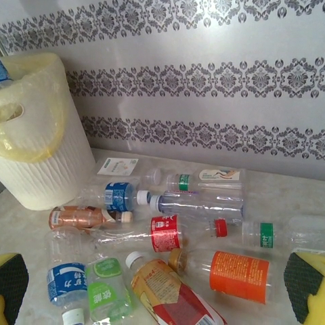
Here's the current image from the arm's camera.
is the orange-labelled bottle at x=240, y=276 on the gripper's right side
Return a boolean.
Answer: True
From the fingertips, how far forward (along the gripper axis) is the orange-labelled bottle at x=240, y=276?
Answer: 188 mm
